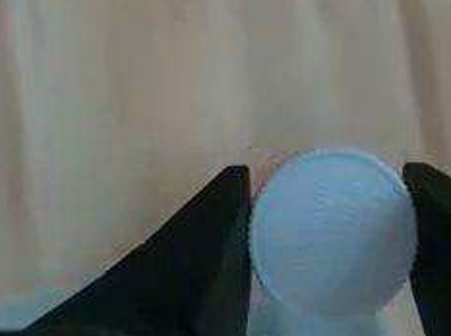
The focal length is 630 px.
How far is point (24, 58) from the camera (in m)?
0.285
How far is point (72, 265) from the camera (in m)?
0.276
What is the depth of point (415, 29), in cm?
28.7
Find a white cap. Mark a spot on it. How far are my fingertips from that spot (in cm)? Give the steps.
Where the fingertips would meet: at (341, 197), depth ≈ 10.9 cm
White cap: at (331, 228), depth ≈ 9.4 cm
Forward = object depth - fingertip depth = 9.4 - 10.9 = -1.5 cm
Right of the fingertips ≈ -0.3 cm
Down from the fingertips ≈ 0.2 cm
Total distance = sqrt(forward^2 + right^2 + down^2) = sqrt((-1.5)^2 + (-0.3)^2 + 0.2^2) = 1.5 cm
